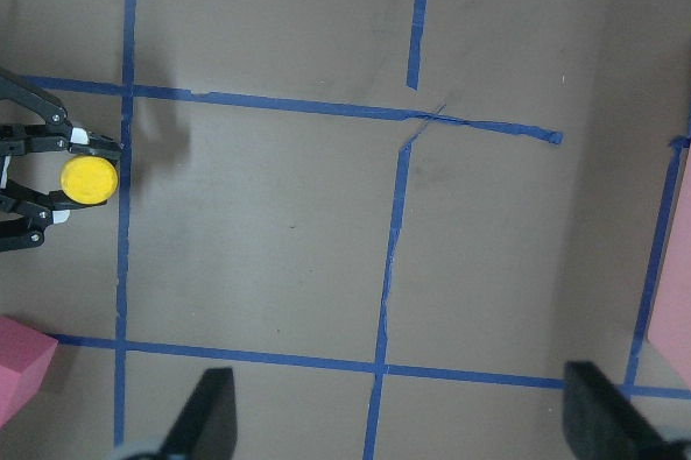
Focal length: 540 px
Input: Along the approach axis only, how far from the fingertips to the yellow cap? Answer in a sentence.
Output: For the fingertips to be even with the yellow cap, the arm must advance 0.241m.
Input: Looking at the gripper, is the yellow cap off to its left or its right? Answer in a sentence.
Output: To grasp the yellow cap, the jaws have to slide left.
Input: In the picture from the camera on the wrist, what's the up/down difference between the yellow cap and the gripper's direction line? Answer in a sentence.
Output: The up/down offset of the yellow cap from the tool axis, in the end effector's frame, is 0.036m up.
